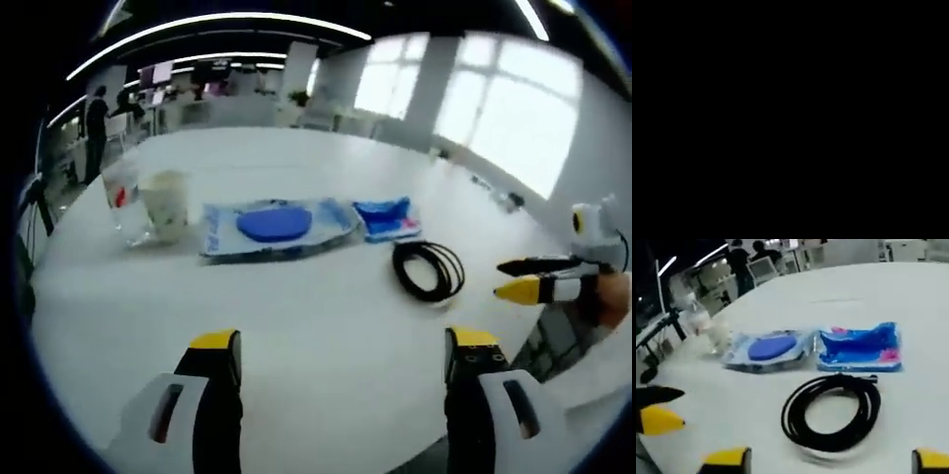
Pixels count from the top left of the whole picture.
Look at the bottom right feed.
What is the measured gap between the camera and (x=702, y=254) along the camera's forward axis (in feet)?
14.937

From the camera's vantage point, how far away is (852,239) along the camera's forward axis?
1.175 m

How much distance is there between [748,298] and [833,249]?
2.685ft

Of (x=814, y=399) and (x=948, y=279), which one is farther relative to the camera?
(x=948, y=279)

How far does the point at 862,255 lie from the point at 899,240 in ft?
5.769

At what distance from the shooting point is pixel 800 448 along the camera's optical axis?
19.4cm

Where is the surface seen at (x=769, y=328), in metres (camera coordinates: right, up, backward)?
(-0.062, 0.075, -0.505)

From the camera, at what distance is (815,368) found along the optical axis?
0.302 metres

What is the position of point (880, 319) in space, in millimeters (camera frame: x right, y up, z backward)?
(183, 82, -367)

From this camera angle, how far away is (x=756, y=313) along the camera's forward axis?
0.659 m

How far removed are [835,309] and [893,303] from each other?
0.152m

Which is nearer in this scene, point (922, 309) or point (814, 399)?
point (814, 399)

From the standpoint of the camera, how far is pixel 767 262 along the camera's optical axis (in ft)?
8.994

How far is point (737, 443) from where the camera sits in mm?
229

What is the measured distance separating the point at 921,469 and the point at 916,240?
10.646 feet

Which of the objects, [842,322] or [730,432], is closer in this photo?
[730,432]

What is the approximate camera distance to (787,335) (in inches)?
16.40
